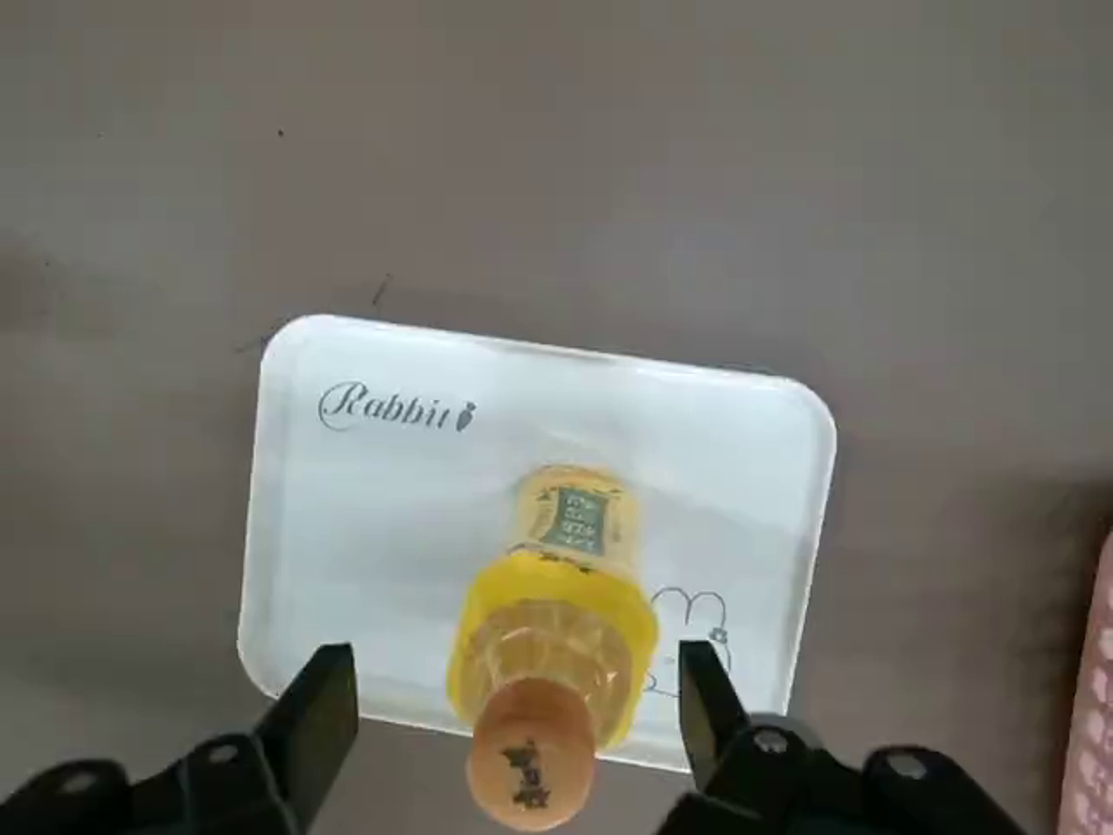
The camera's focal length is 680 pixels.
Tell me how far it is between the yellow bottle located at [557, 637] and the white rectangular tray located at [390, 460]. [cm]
About 21.2 cm.
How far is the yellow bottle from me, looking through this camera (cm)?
About 18.5 cm.
